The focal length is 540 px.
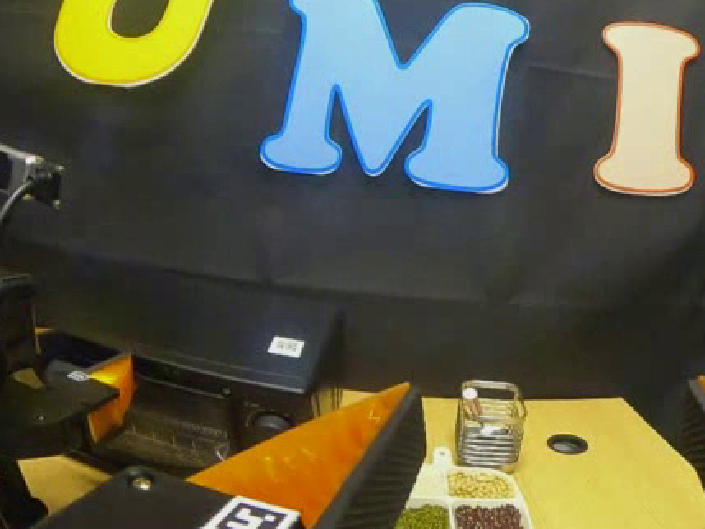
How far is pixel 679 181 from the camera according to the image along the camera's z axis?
2.063 ft

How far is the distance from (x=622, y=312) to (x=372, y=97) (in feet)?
1.587

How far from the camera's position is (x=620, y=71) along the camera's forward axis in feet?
2.012

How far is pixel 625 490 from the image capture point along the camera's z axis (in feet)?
1.591

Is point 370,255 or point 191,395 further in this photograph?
point 370,255

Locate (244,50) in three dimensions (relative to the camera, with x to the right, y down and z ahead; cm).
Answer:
(-16.7, -31.1, 65.9)

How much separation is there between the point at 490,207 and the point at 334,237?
209 mm

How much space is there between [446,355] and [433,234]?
7.51 inches

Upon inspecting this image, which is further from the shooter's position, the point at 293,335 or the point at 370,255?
the point at 370,255

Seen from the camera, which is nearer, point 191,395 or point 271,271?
point 191,395

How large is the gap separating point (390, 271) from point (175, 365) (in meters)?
0.350

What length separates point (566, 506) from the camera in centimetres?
47.3

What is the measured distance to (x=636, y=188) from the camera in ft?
2.092

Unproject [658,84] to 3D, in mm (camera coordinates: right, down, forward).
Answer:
(423, -286, 609)

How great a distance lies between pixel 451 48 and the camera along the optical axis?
62.5 cm

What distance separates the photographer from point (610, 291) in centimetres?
67.0

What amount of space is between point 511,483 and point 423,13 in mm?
658

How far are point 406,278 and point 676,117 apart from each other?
0.464 metres

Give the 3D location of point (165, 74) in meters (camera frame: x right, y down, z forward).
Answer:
(-0.286, -0.275, 0.677)

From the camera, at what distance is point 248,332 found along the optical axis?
50.6cm

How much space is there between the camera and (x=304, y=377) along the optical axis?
0.430m
